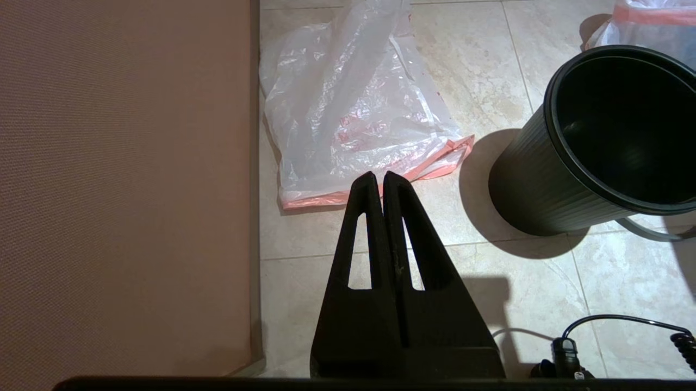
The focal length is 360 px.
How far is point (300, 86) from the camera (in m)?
0.741
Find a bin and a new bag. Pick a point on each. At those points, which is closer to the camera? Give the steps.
Bin: at (614, 136), depth ~ 62.4 cm
New bag: at (353, 108), depth ~ 72.1 cm
Depths: 62.4 < 72.1
Closer: bin
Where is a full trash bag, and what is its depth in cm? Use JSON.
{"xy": [652, 21], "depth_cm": 71.5}
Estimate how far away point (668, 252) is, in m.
0.692
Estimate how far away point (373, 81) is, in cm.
74.4
